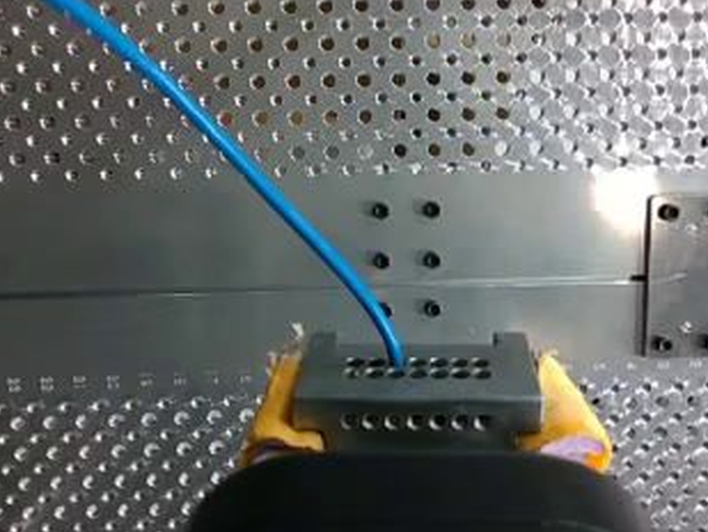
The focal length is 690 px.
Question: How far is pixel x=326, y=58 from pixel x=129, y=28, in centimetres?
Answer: around 11.0 cm

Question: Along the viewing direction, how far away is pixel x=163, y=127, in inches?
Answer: around 16.0 in

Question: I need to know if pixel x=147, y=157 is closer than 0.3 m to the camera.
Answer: no

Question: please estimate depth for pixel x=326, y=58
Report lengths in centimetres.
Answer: around 39.7 cm

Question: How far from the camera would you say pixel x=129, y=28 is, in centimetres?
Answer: around 40.0 cm

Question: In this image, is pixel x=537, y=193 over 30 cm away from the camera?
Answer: yes

